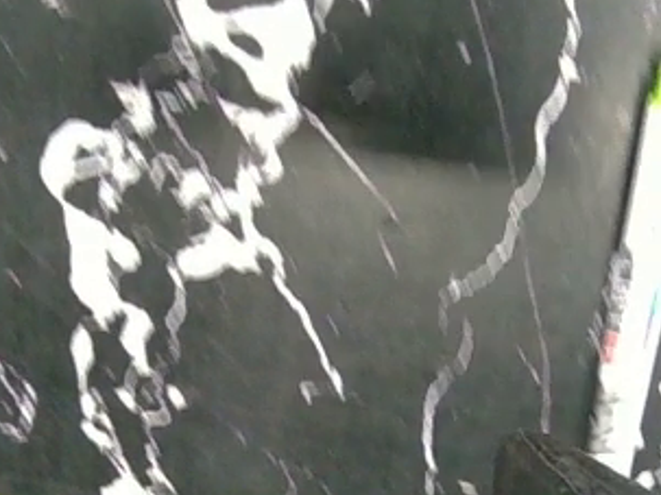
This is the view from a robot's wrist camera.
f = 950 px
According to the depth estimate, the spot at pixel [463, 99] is 8 in from the camera.
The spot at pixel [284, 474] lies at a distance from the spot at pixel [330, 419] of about 1 in.
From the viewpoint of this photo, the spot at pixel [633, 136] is 8 in away.
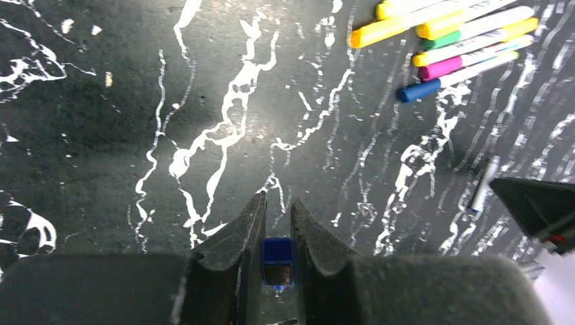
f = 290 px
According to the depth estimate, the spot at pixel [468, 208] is 15 in from the camera.
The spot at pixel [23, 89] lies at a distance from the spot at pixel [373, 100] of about 9 in.
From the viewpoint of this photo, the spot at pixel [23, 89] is 6 in away.
